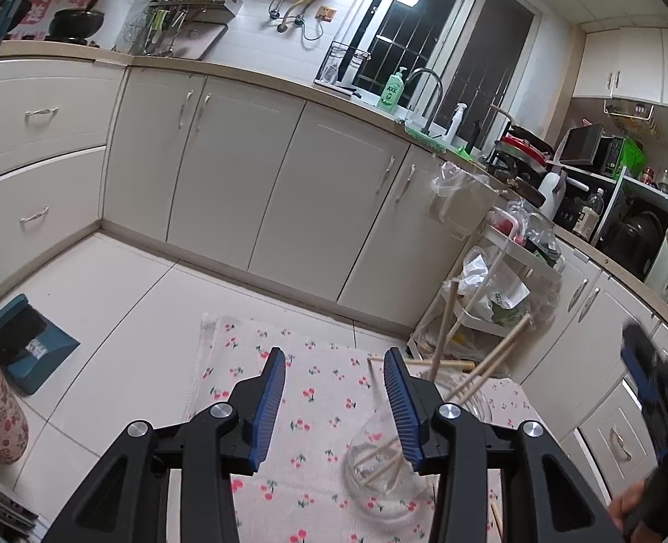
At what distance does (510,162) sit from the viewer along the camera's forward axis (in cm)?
119.8

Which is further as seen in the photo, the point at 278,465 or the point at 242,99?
the point at 242,99

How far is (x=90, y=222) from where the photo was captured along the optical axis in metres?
0.94

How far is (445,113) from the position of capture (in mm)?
1522

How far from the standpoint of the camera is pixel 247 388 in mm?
90

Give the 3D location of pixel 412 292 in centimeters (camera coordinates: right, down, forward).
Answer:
(31.7, 8.5, 113.8)

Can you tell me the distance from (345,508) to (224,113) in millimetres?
1094

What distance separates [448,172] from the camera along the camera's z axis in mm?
904

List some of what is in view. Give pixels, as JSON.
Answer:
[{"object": "clear round glass jar", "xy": [384, 474]}]

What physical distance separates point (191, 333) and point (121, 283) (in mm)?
365

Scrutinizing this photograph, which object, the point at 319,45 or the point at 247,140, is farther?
the point at 319,45

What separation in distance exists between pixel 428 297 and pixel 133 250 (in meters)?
1.29

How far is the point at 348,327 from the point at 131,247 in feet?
3.38

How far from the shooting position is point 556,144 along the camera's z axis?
4.231 feet

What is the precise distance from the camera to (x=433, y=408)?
0.256 feet

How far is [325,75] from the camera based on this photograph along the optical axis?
1294 millimetres

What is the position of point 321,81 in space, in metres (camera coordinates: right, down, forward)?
(-0.064, -1.009, 1.298)

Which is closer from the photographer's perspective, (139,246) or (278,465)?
(278,465)
